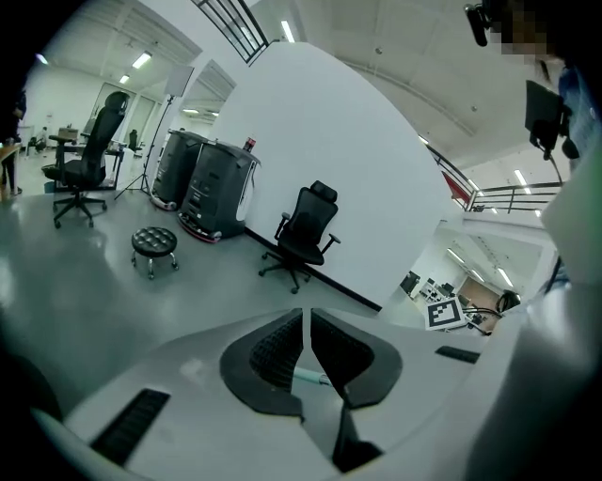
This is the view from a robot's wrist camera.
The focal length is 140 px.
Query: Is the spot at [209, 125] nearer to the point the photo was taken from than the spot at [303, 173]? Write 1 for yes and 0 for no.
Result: 0
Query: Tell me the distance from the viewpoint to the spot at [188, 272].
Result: 0.98 m
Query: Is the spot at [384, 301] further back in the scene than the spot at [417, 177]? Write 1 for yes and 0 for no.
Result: 1
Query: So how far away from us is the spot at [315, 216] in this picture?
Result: 1.79 m
